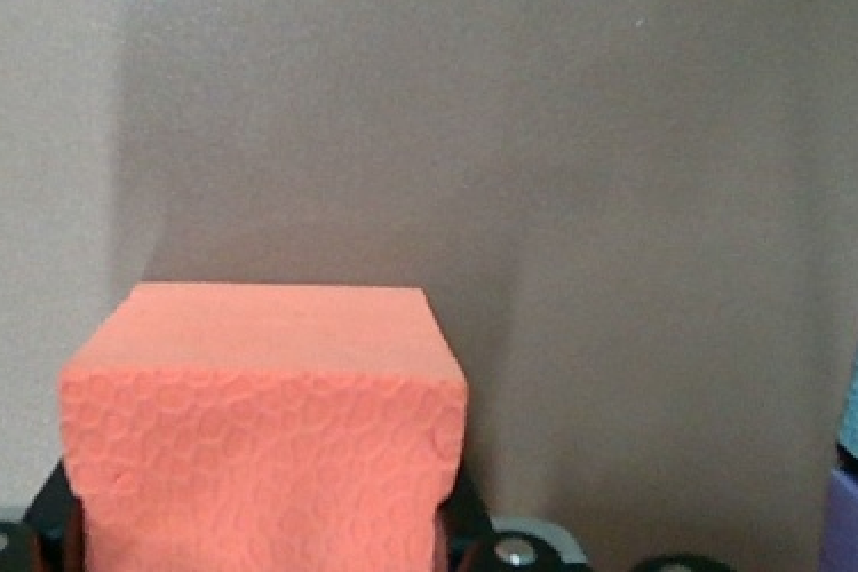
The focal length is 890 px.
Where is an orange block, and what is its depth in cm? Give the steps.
Location: (264, 435)
Opposite edges: (76, 491), (447, 491)
Apparent size = 447 - 76 = 371 px
Actual size ~ 5.3 cm
Distance = focal length * actual size / apparent size = 890 * 5.3 / 371 = 12.7 cm
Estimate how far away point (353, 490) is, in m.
0.126
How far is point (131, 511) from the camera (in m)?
0.125
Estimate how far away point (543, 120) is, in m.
0.181
